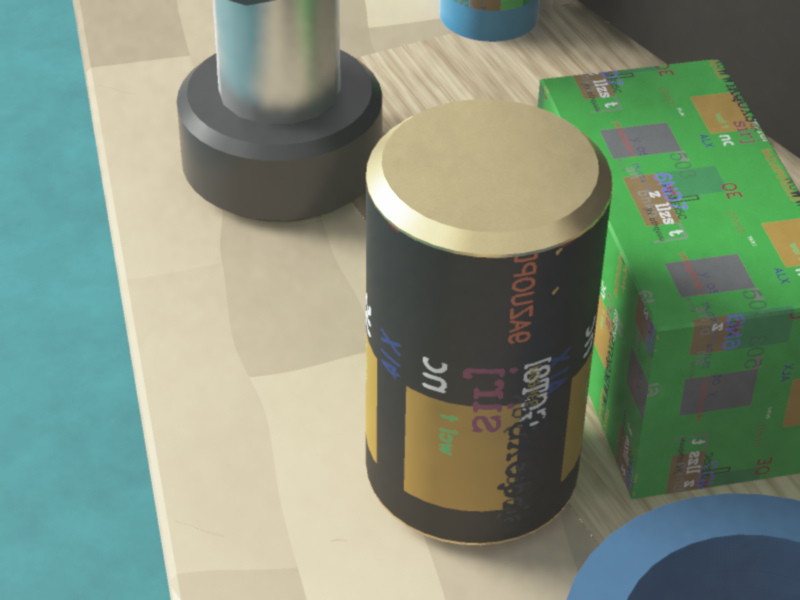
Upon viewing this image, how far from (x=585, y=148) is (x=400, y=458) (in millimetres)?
107

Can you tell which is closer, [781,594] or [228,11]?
[781,594]

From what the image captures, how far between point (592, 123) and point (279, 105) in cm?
11.8

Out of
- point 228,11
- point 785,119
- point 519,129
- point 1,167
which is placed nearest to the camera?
point 519,129

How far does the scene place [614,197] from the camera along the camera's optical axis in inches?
21.43

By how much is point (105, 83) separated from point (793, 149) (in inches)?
10.61

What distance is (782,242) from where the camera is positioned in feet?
1.737

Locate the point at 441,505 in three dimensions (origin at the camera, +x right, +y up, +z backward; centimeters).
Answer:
(1.2, -6.0, -52.1)

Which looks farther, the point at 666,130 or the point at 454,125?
the point at 666,130

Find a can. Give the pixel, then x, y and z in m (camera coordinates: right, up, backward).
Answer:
(481,316), at (0.021, -0.004, -0.468)

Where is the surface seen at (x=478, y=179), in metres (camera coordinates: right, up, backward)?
(0.021, 0.032, -0.470)

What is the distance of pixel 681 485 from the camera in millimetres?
549

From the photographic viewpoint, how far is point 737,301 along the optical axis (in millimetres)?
510

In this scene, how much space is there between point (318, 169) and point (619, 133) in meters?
0.116

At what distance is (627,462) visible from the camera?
54.8cm

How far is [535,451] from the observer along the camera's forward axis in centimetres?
50.9

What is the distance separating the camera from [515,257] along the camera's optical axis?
455 mm

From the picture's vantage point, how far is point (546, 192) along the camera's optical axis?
1.530 ft
